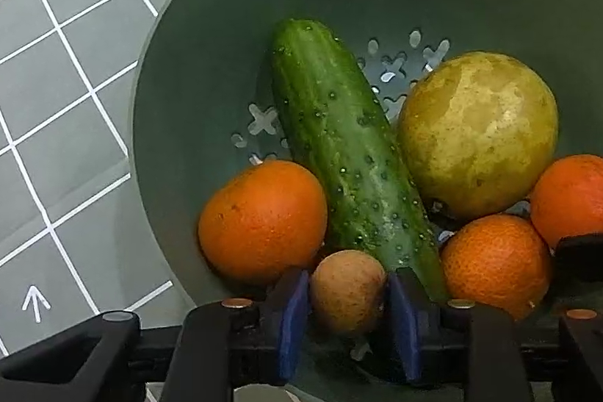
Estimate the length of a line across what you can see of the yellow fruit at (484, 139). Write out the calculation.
Real span ~ 5.9 cm
Opposite edges: (450, 60), (512, 204)
Span in the image = sqrt((512 - 450)**2 + (204 - 60)**2) = 157 px
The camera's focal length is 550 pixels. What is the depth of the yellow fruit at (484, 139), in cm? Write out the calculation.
Distance from the camera = focal length * real span / span in the image = 550 * 5.9 / 157 = 20.7 cm
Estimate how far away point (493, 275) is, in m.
0.184
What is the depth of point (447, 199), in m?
0.197
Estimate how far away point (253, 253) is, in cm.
16.3
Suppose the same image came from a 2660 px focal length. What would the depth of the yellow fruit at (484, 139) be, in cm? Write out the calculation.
Distance from the camera = focal length * real span / span in the image = 2660 * 5.9 / 157 = 100.0 cm
